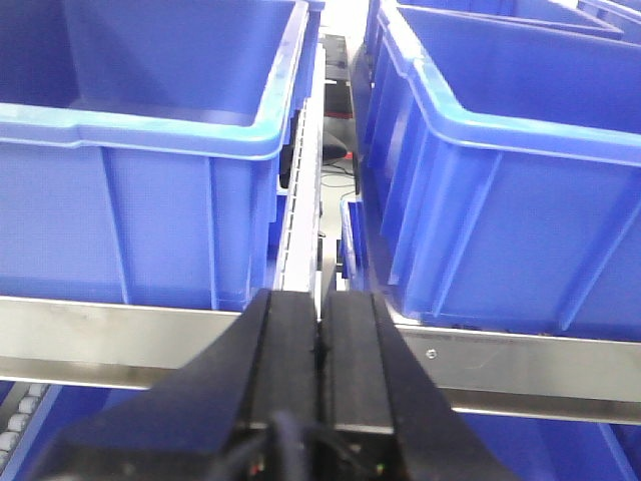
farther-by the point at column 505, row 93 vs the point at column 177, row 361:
22.7 centimeters
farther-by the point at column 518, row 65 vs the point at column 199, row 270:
25.4 centimeters
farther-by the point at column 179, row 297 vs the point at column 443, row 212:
4.9 centimeters
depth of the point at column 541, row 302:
37.1 centimeters
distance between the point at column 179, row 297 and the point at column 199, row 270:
3.4 centimeters
